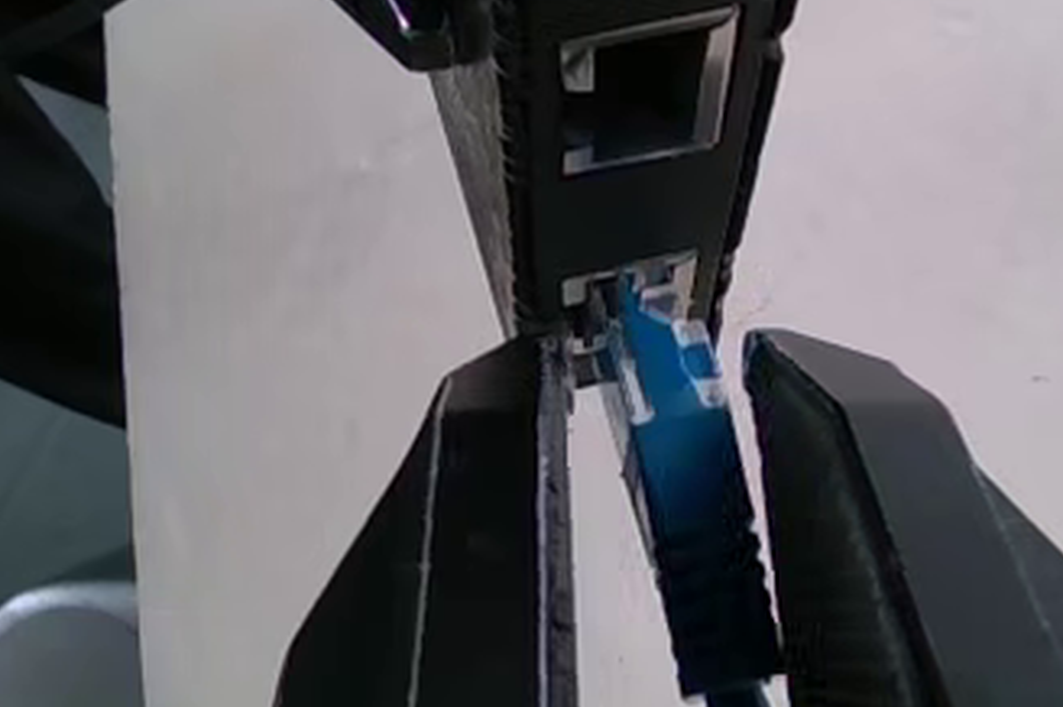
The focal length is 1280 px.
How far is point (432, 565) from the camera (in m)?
0.071
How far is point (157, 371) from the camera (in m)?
0.286
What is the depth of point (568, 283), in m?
0.102
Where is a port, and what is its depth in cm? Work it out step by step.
Pixel: (643, 92)
Opposite edges: (562, 109), (731, 76)
Apparent span = sqrt((731 - 562)^2 + (109 - 76)^2) = 172 px
Real span: about 1.1 cm
Distance from the camera = focal length * real span / apparent span = 1280 * 1.1 / 172 = 8.2 cm
